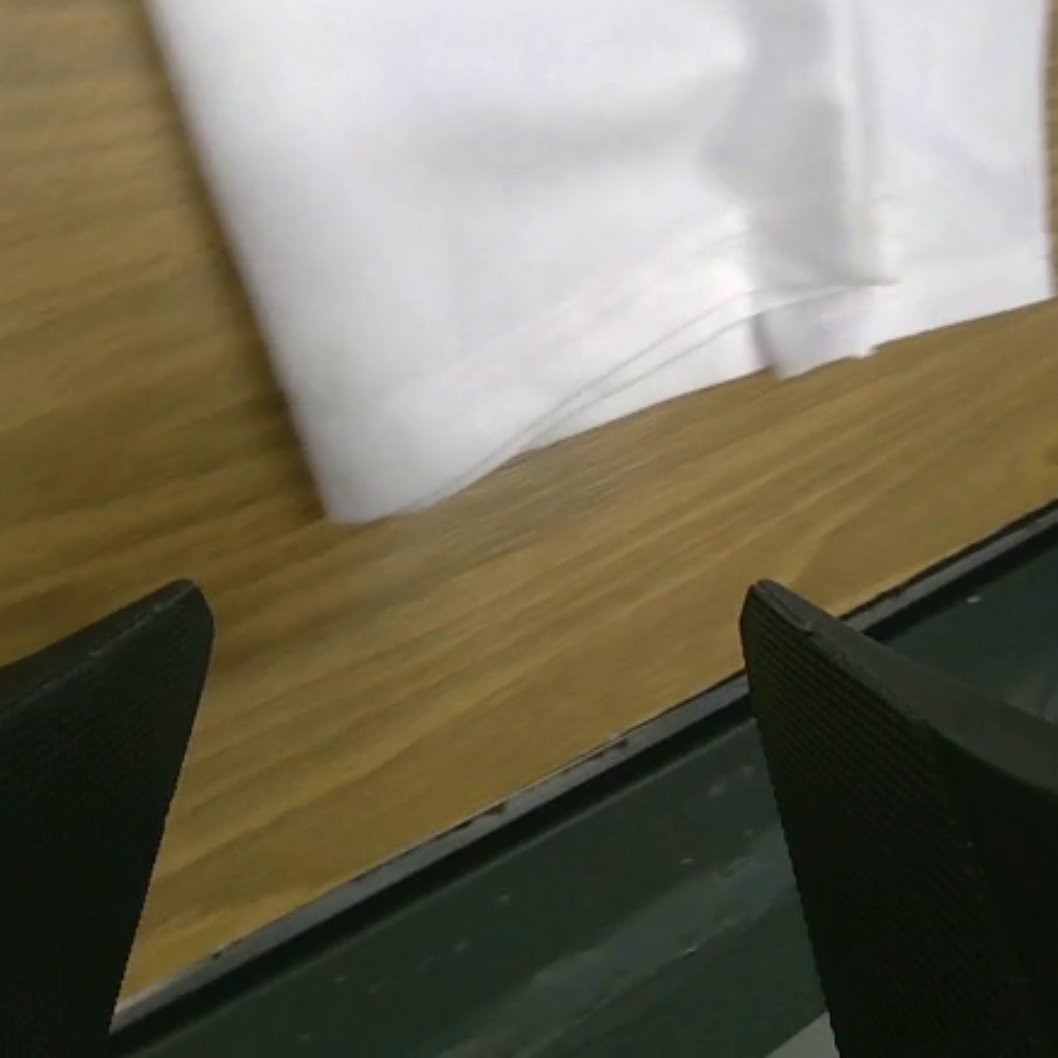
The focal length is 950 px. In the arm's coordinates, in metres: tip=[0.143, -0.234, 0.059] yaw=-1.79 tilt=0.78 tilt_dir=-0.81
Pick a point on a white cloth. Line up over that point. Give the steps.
White cloth: at (564, 161)
Spot straight below the gripper: (363, 530)
Error right in the picture: about 0.044 m
Error up in the picture: about 0.071 m
Picture right, in the arm's axes = (cos(yaw), sin(yaw)) = (cos(-1.79), sin(-1.79)) = (-0.217, -0.976)
Picture up, in the arm's axes = (-sin(yaw), cos(yaw)) = (0.976, -0.217)
Move = error right * picture right + error up * picture up = 0.044 * (-0.217, -0.976) + 0.071 * (0.976, -0.217) = (0.060, -0.058) m
Target = tip + move = (0.143, -0.234) + (0.060, -0.058) = (0.203, -0.292) m
Distance to move = sqrt(0.060^2 + (-0.058)^2) = 0.083 m
Lined up already (within 0.02 m)? 0.083 >= 0.02, so no
